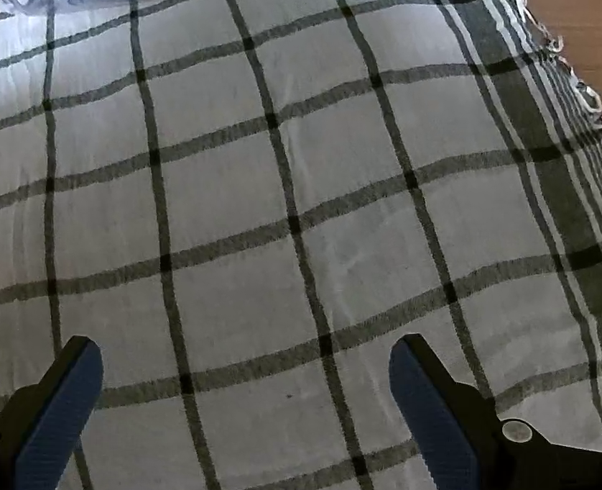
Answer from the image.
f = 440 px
### Could you work out the distance between the spot at [69, 288] and the spot at [24, 158]? (Unit: centimetres) Format: JSON
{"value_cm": 8.1}

### depth from camera for the spot at [330, 197]
(Unit: centimetres) Format: JSON
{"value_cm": 19.3}

### How far off is the spot at [69, 288] from whoever took this picture? (Unit: centimetres) Format: JSON
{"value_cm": 18.3}

### distance from the spot at [97, 95] to the spot at [296, 42]? (Unit: centimetres) Format: JSON
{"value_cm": 11.1}

